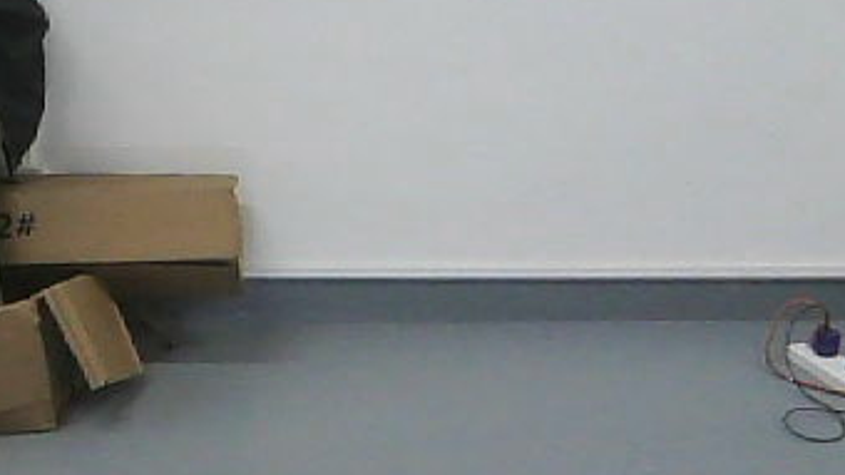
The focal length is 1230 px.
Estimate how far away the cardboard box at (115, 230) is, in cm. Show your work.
Actual size ≈ 24.4 cm
Edges: (115, 175), (115, 297)
Size in pixels = 297 - 175 = 122 px
Depth = focal length · actual size / size in pixels = 1230 · 24.4 / 122 = 246.0 cm
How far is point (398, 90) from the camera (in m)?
2.56
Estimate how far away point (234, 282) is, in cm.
243.0
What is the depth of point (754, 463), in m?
2.12
